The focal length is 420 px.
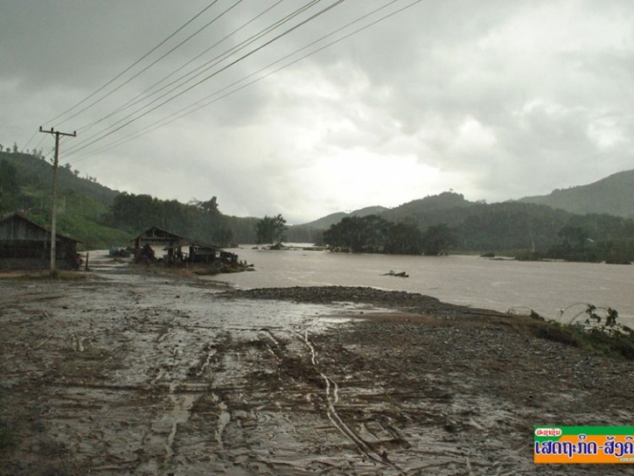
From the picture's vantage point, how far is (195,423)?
540 centimetres

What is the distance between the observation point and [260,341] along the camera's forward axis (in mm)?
10525

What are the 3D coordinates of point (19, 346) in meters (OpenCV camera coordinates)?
(-6.45, 2.37, 9.05)

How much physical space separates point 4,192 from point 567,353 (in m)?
93.1

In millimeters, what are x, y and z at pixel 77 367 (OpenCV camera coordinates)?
(-4385, 2383, 7629)

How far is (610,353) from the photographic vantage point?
13.0 m

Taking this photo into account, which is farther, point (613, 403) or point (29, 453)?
point (613, 403)

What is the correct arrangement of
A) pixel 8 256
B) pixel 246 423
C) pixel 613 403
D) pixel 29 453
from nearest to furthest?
pixel 29 453
pixel 246 423
pixel 613 403
pixel 8 256

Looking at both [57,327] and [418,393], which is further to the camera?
[57,327]

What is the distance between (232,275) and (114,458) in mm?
40311

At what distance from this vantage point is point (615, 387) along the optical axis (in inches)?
295

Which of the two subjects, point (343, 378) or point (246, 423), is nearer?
point (246, 423)

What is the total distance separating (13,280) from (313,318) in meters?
20.5

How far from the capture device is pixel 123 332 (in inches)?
437

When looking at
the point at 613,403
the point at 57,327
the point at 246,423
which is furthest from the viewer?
the point at 57,327

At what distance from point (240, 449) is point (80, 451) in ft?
5.66

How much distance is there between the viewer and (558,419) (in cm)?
594

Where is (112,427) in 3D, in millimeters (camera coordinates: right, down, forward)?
(-2547, 2361, 5186)

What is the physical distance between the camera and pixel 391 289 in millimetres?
35481

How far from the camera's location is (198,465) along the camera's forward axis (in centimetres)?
434

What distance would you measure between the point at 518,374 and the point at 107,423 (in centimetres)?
724

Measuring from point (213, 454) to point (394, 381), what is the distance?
12.4ft

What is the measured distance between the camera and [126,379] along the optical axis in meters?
7.14
